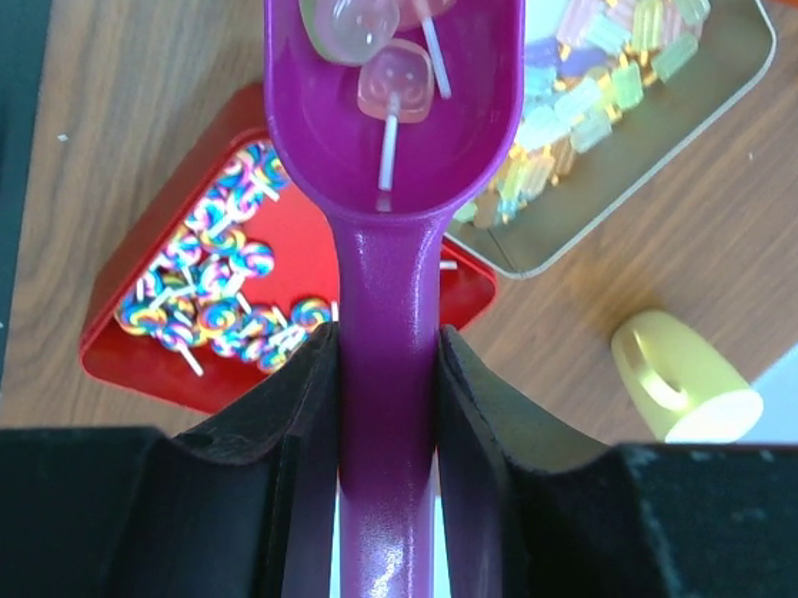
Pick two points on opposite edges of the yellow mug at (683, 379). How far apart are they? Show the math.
Real size ~ 7.9 cm
Edges: (644, 418), (714, 349)
Apparent size = sqrt((714 - 644)**2 + (418 - 349)**2) = 98 px
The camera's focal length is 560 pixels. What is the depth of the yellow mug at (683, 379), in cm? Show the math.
Depth = focal length * real size / apparent size = 560 * 7.9 / 98 = 45.1 cm
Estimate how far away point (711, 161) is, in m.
0.395
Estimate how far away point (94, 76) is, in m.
0.267
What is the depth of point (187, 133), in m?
0.296
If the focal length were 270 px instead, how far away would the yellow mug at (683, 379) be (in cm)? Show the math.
Depth = focal length * real size / apparent size = 270 * 7.9 / 98 = 21.8 cm
